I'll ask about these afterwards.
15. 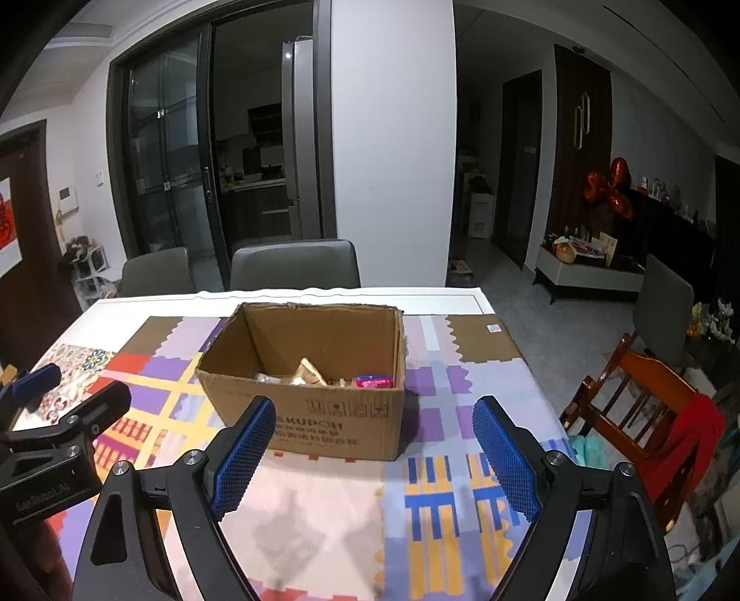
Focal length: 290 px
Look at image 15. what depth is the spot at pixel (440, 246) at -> 1.473 metres.
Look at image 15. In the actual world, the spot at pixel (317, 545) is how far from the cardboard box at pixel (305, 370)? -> 0.251 metres.
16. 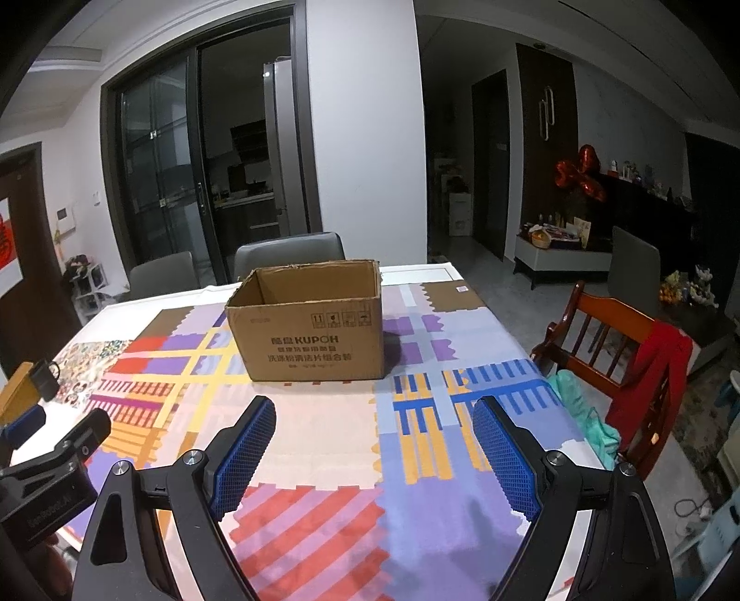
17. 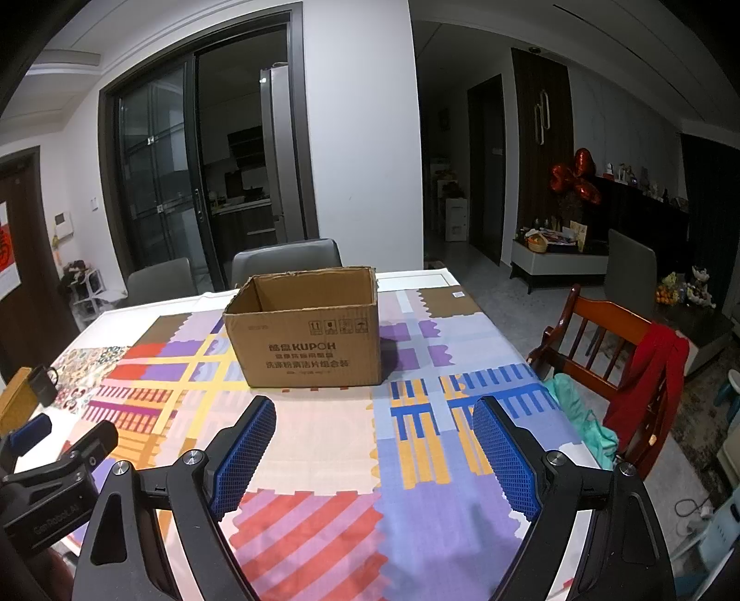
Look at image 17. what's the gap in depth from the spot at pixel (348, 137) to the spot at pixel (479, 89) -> 1.043 metres.
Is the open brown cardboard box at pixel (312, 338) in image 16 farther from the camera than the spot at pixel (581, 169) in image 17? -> No.
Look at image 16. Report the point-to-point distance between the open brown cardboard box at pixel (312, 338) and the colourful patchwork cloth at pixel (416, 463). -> 0.225 metres.
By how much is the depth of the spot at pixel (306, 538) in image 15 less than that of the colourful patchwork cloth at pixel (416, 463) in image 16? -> 0.071 metres.
